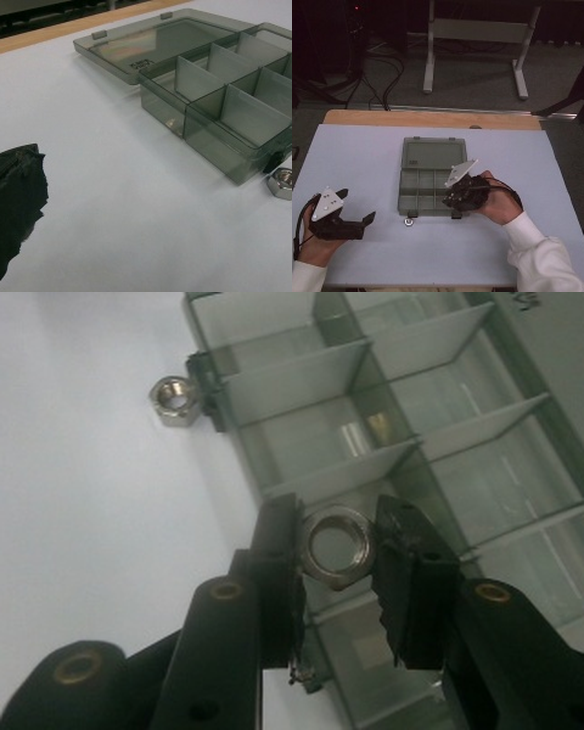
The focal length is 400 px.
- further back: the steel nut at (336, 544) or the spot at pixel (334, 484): The spot at pixel (334, 484)
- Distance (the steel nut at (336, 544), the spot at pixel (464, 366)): 0.164 meters
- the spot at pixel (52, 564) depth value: 0.175 meters
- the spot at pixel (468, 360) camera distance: 0.209 meters
